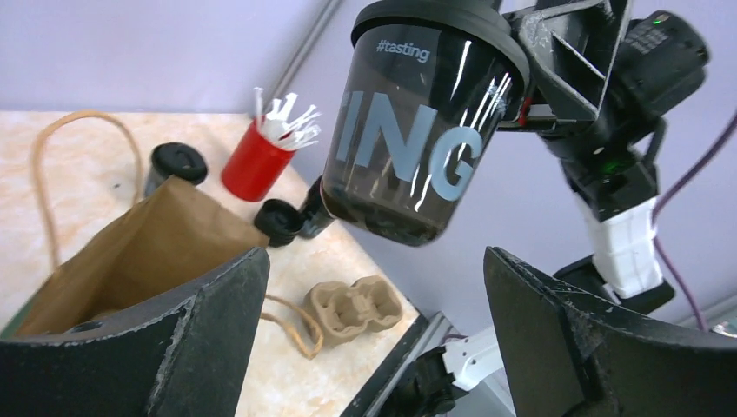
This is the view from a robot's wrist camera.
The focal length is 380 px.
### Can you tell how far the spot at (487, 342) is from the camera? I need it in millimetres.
569

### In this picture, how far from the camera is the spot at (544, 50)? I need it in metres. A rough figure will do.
0.19

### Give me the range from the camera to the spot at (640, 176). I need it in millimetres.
321

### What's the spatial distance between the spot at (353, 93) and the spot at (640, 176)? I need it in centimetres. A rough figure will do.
28

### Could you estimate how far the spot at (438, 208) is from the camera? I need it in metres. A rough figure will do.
0.16

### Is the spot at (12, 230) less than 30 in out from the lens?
Yes

